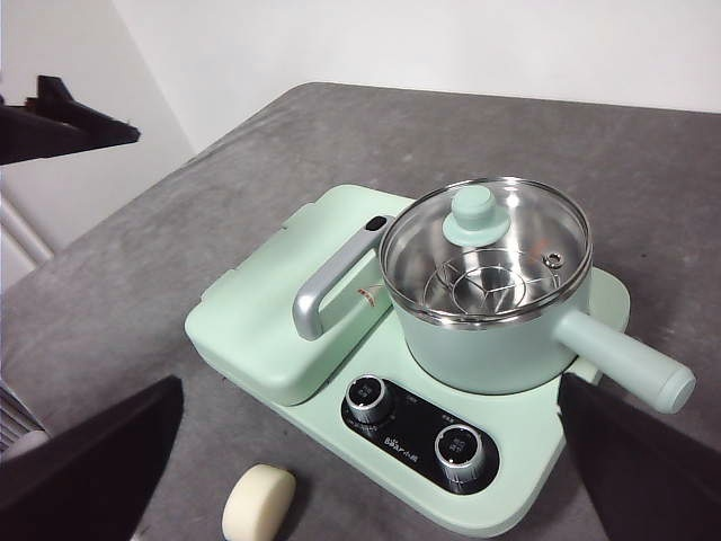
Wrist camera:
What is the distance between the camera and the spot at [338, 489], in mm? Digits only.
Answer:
425
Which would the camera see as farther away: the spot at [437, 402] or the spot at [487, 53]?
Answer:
spot at [487, 53]
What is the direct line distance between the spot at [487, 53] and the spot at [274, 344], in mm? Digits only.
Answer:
607
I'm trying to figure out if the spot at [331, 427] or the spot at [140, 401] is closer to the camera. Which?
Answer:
spot at [140, 401]
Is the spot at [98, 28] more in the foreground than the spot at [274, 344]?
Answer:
No
